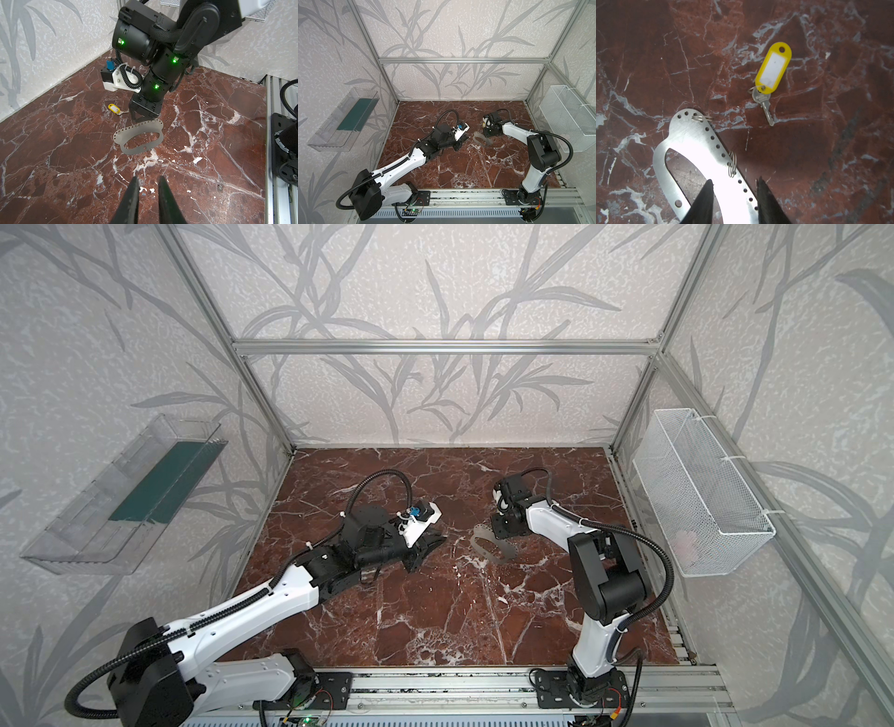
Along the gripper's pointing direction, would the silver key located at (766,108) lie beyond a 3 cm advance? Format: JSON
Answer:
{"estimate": true}
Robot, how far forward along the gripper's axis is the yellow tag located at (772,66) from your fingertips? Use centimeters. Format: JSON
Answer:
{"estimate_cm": 6.4}
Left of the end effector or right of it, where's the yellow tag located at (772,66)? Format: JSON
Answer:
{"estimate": "right"}
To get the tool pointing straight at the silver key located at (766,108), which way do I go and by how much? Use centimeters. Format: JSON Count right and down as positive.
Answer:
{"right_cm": 3.4, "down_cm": -3.5}
